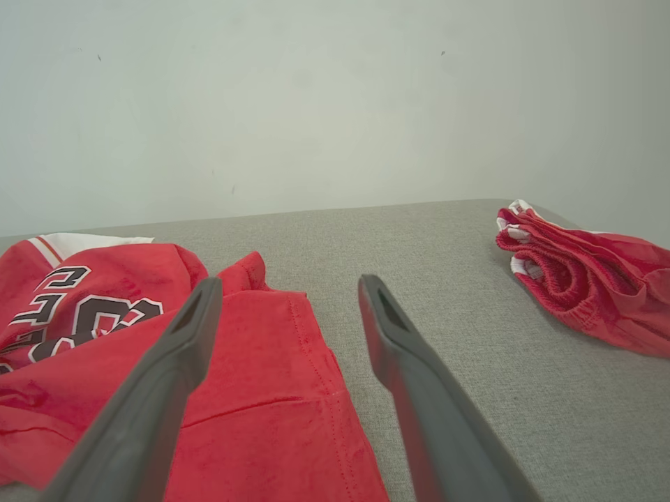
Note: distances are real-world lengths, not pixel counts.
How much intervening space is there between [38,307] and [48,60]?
55.9cm

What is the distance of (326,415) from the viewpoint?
0.19 metres

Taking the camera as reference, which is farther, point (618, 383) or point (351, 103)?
point (351, 103)

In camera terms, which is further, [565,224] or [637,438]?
[565,224]

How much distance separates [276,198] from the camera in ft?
2.20

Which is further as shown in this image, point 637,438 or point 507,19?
point 507,19

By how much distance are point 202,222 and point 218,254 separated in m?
0.14

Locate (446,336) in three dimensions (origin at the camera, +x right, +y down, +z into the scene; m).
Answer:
(0.083, 0.064, 0.259)

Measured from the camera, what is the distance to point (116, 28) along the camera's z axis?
53.7 centimetres

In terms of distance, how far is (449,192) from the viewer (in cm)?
68.7

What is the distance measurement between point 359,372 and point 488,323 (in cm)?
11.2

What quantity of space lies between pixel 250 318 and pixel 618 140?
29.89 inches

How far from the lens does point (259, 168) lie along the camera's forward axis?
25.32 inches

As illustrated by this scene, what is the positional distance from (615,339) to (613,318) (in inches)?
0.61

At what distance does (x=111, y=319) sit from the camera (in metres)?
0.24

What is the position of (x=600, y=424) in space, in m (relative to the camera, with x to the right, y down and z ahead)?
(0.157, 0.102, 0.203)

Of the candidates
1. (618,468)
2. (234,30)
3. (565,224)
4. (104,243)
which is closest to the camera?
(618,468)

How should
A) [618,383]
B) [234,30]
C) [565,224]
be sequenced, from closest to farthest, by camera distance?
[618,383], [565,224], [234,30]

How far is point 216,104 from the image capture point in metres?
0.59

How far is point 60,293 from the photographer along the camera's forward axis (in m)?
0.23

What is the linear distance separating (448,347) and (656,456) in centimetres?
12.4

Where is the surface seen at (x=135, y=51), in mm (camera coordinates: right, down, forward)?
(-329, -331, 553)

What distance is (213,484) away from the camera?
159 millimetres
